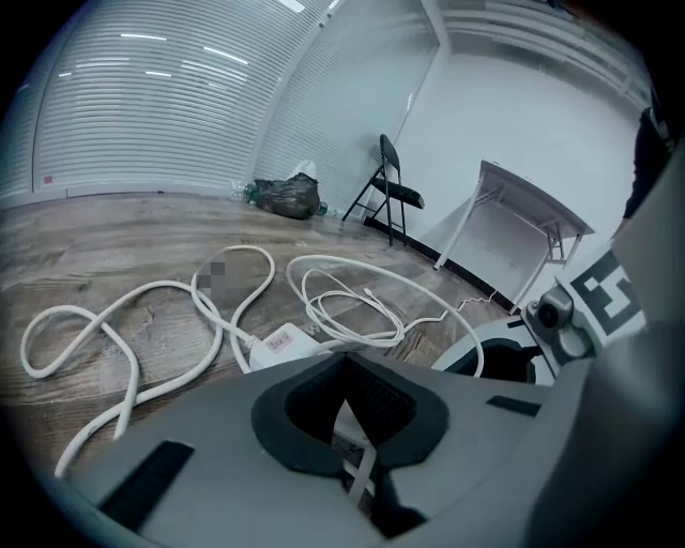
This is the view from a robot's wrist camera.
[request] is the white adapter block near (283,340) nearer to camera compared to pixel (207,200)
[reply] Yes
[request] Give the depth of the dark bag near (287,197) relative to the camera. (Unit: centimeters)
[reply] Roughly 64.0 cm
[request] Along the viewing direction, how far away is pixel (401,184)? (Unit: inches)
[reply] Roughly 56.4 in
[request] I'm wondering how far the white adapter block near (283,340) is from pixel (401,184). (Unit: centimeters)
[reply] Roughly 171.9 cm
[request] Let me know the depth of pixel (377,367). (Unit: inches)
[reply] Roughly 3.3 in
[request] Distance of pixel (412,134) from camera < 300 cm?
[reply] Yes
